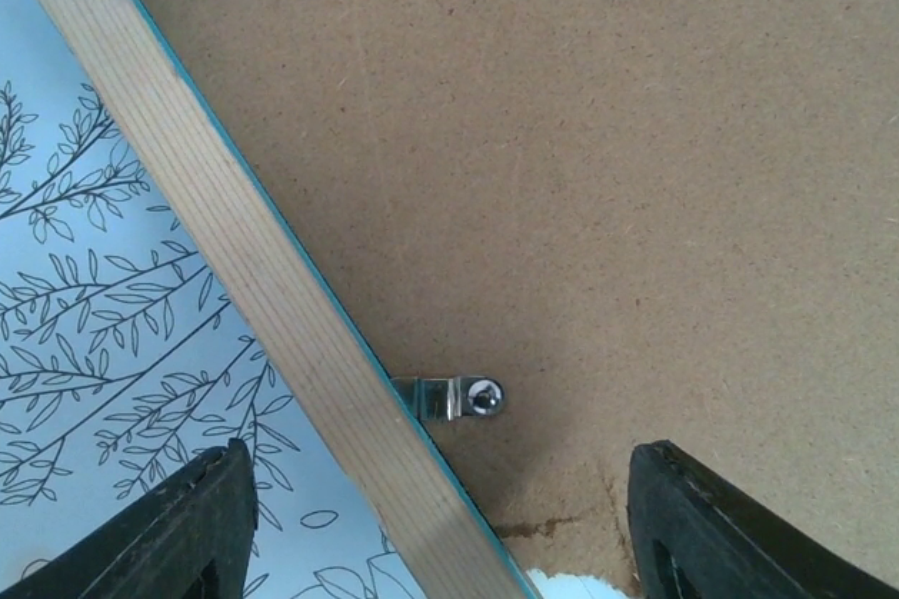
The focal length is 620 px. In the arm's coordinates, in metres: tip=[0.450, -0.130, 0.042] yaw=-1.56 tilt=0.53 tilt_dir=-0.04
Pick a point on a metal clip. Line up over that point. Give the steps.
Metal clip: pixel (439, 398)
Where the gripper would land: (437, 461)
Gap right in the picture ≈ 0.000 m
Gap up in the picture ≈ 0.009 m
Picture right, in the arm's axes = (cos(yaw), sin(yaw)) = (cos(-1.56), sin(-1.56)) = (0.011, -1.000)
Picture up, in the arm's axes = (-sin(yaw), cos(yaw)) = (1.000, 0.011)
Move = gap right × picture right + gap up × picture up = 0.000 × (0.011, -1.000) + 0.009 × (1.000, 0.011) = (0.009, 0.000) m
Goal = tip + move = (0.450, -0.130) + (0.009, 0.000) = (0.459, -0.130) m
Distance to move = √(0.009² + 0.000²) = 0.009 m
Lined up before moving (within 0.02 m)? 0.009 < 0.02, so yes
